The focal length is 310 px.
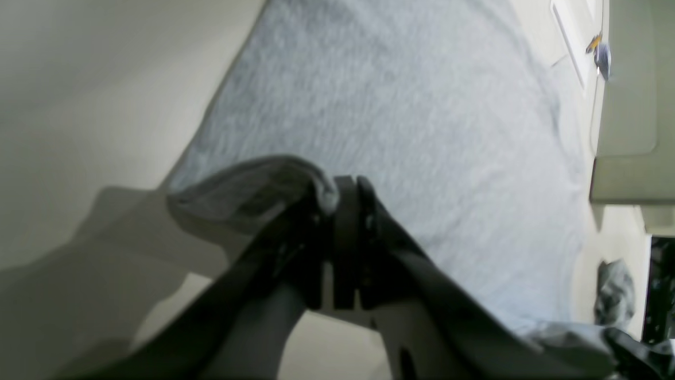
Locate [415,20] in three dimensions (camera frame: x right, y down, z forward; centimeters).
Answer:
(6.9, -15.0, 28.0)

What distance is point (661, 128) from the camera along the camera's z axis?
0.644 metres

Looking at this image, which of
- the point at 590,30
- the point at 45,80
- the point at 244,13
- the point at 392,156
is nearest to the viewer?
the point at 45,80

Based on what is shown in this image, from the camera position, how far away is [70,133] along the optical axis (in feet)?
0.435

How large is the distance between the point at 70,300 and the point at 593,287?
84.8cm

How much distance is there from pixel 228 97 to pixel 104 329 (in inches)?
5.03

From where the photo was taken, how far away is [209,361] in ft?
0.166

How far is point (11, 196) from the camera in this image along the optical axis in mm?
120

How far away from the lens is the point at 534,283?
1.433 ft

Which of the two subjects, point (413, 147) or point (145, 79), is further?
point (413, 147)

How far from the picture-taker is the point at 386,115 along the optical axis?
0.254 meters

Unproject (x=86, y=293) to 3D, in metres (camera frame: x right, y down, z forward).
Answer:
(-0.109, 0.045, 0.133)

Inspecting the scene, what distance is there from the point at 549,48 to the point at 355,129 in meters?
0.460

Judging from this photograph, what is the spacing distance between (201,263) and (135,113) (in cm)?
7.9

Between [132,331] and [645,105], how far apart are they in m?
0.975

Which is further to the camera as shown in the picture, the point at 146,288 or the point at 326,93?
the point at 326,93

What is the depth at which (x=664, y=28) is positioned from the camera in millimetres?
710

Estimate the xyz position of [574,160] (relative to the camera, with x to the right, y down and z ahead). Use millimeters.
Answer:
(444, -56, 583)

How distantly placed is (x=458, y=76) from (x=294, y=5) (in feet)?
0.634

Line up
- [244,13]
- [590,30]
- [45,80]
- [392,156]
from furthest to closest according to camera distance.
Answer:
[590,30]
[392,156]
[244,13]
[45,80]

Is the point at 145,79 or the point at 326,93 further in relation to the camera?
the point at 326,93

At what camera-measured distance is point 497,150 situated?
0.375 meters

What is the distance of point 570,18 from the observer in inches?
23.21
